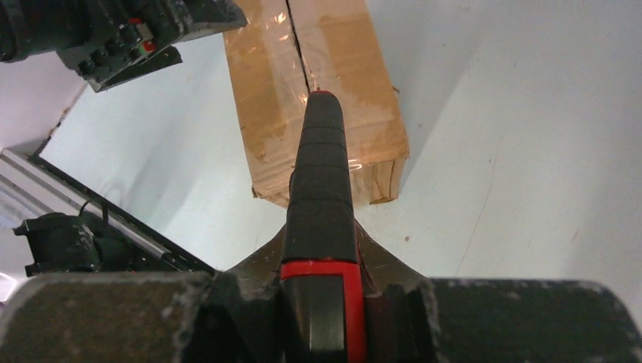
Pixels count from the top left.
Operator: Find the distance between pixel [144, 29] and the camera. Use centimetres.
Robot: 19.3
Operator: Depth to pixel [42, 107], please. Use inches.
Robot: 22.8
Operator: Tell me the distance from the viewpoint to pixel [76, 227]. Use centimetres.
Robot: 38.6
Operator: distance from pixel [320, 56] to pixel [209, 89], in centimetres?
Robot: 31.9
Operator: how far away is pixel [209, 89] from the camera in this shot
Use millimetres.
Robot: 534
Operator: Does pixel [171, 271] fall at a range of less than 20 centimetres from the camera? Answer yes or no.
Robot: no
